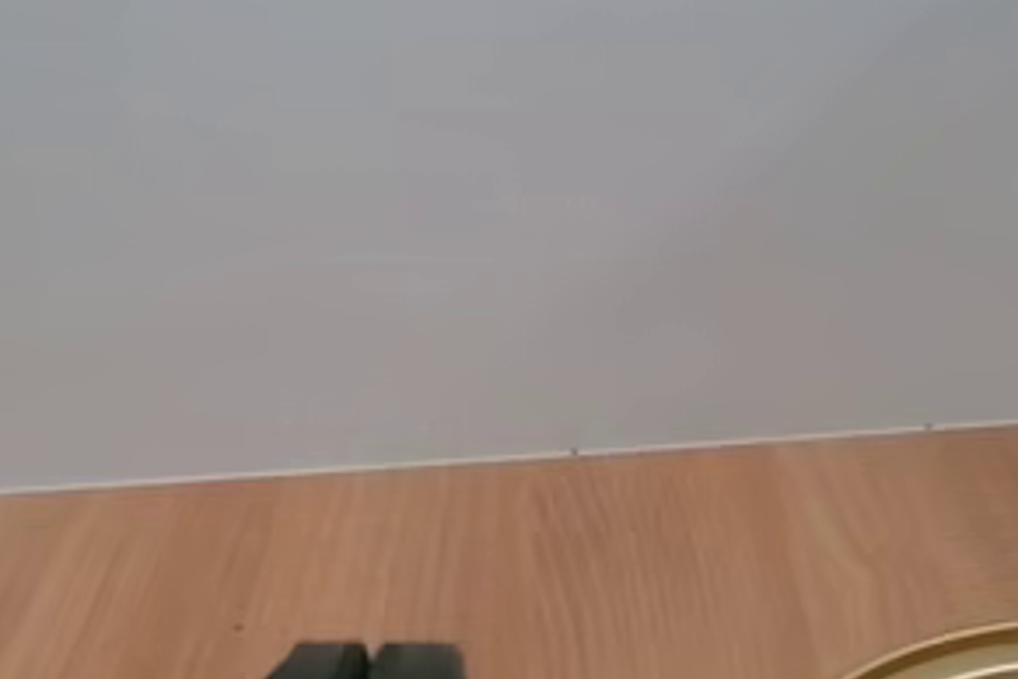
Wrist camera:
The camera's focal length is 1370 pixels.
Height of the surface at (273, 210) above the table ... 0.115m
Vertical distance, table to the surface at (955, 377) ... 0.023m
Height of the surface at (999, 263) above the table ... 0.071m
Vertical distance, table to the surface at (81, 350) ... 0.064m
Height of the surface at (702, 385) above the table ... 0.028m
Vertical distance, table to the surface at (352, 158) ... 0.132m
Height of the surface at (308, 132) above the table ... 0.143m
